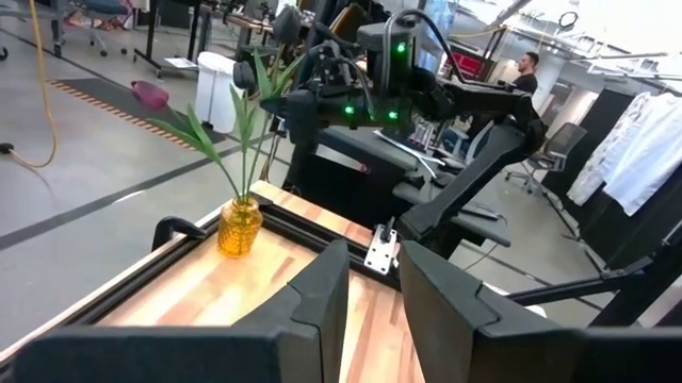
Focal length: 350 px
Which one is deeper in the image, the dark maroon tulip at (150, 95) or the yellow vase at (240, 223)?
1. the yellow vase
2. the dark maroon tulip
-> 1
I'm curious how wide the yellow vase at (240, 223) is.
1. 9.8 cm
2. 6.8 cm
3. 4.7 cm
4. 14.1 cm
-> 2
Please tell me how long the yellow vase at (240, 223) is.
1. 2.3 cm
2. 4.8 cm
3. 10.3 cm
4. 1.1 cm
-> 3
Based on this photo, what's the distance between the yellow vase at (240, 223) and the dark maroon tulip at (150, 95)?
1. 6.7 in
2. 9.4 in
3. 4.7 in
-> 2
